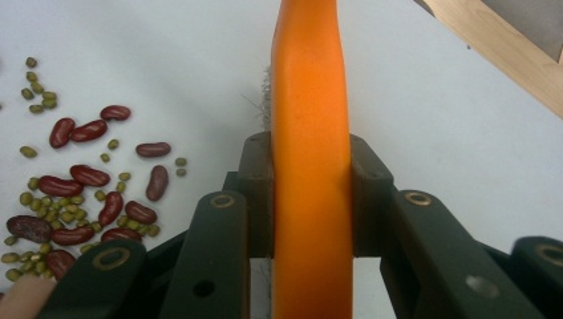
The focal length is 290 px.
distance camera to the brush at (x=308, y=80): 7.2 cm
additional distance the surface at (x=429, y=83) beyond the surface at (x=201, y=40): 4.7 cm
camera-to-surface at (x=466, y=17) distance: 29.0 cm
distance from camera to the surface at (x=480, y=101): 23.1 cm
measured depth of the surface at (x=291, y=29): 7.3 cm
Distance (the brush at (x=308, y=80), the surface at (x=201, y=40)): 12.6 cm
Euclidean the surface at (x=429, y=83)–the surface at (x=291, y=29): 18.5 cm
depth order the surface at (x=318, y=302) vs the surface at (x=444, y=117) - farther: The surface at (x=444, y=117)
